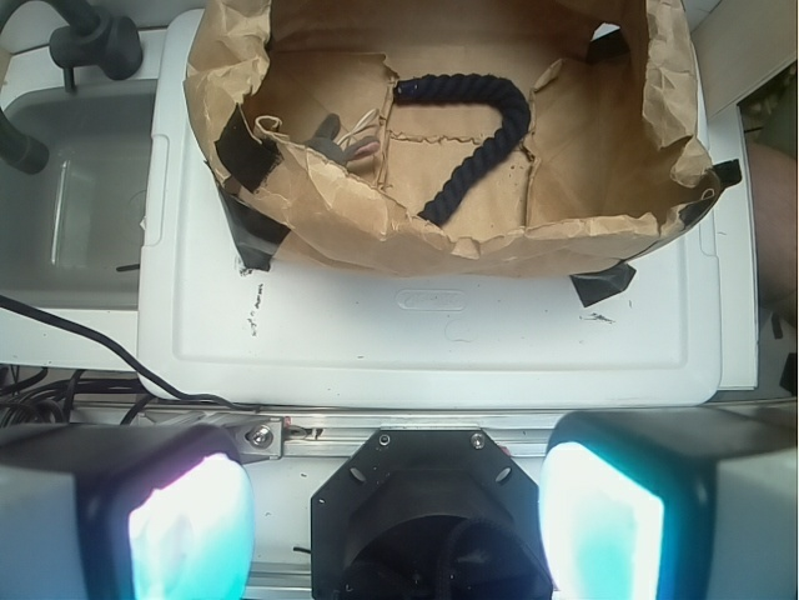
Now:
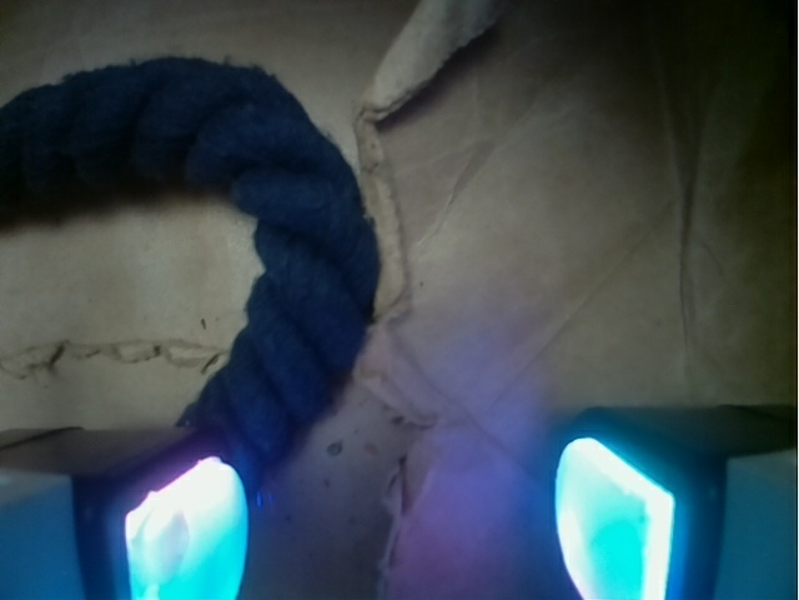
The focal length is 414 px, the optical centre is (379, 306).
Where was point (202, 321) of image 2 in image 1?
[481, 133]
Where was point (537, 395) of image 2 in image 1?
[563, 157]
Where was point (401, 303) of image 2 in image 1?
[533, 129]
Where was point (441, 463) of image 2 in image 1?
[539, 170]
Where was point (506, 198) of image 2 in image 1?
[558, 111]
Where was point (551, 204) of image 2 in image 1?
[569, 113]
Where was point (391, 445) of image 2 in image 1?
[527, 166]
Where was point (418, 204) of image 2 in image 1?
[537, 110]
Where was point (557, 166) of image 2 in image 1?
[571, 105]
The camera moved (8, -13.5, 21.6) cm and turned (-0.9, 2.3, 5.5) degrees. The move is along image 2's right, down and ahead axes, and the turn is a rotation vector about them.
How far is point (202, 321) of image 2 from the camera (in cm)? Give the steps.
Match in image 1: (481, 133)
Lens distortion: small
Corrected for the turn = (481, 133) rotated by (0.9, -2.3, -5.5) degrees = (447, 119)
Parallax in x = 447 − 202 = 245 px
Pixels from centre = 447 − 379 = 68 px
Depth = (focal length × move right − pixels from centre × move ahead) / parallax = (414 × 8 − 68 × 21.6) / 245 = (3312 − 1468.8) / 245 = 1843.2 / 245 = 7.5 cm
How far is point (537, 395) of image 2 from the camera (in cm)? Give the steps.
Match in image 1: (563, 157)
Lens distortion: small
Corrected for the turn = (563, 157) rotated by (0.9, -2.3, -5.5) degrees = (529, 136)
Parallax in y = 136 − 395 = -259 px
Pixels from centre = 136 − 306 = -170 px
Depth = (focal length × move down − pixels from centre × move ahead) / parallax = (414 × (-13.5) − (-170) × 21.6) / (-259) = (-5589 − (-3672)) / (-259) = -1917 / (-259) = 7.4 cm
